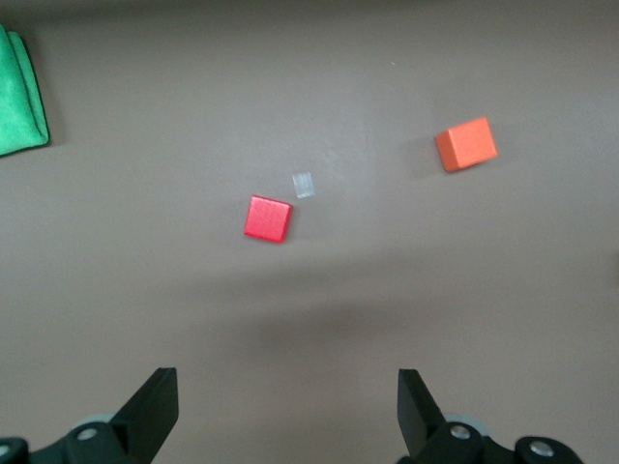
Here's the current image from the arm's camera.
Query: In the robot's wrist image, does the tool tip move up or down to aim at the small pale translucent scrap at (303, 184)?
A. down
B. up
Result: B
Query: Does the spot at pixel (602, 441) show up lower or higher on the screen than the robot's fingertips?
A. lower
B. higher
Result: A
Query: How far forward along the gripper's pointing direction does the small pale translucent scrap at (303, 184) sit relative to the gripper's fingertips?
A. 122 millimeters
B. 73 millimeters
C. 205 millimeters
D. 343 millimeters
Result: D
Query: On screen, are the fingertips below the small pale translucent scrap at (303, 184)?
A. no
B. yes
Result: B
